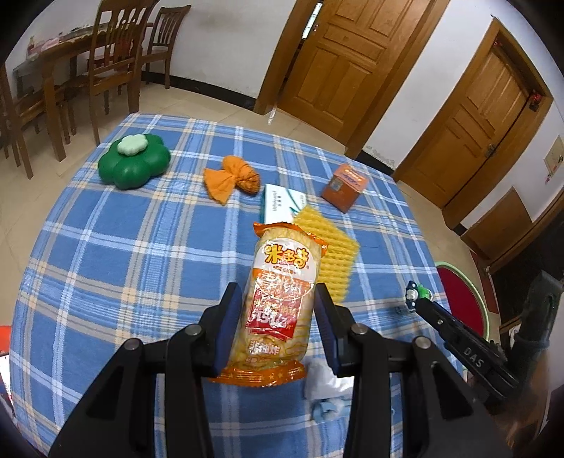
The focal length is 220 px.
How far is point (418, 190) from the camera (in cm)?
189.7
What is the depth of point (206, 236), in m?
0.202
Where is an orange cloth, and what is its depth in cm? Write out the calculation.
Position in the image: (220, 183)
Edge pixels: (206, 187), (254, 170)
Apparent size = sqrt((254 - 206)^2 + (187 - 170)^2) = 51 px
Real size ≈ 5.9 cm
Distance from the camera = focal length * real size / apparent size = 220 * 5.9 / 51 = 25.5 cm
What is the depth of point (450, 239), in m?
1.646
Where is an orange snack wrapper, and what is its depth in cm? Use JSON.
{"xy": [271, 341], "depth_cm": 9.9}
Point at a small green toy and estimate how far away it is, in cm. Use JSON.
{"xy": [128, 166], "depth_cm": 18.7}
